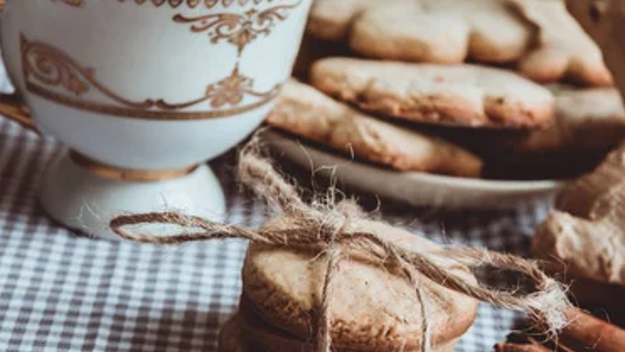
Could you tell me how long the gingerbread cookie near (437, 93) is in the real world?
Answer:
About 6.7 centimetres, I think.
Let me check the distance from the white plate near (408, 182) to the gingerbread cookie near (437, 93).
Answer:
Straight line: 2.6 centimetres.
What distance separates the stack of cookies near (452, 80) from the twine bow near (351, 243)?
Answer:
The distance is about 10.2 centimetres.
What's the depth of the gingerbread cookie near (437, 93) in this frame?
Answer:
I'd say 49.6 centimetres.
